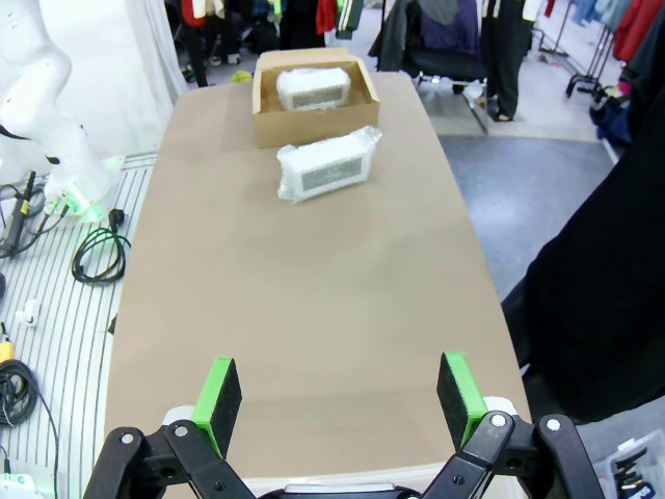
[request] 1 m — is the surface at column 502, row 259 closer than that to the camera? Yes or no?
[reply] no
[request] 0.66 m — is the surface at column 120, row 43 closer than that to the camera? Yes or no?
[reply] no
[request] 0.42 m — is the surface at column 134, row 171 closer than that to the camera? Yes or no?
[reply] no
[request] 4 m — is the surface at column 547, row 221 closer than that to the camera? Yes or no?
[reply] yes
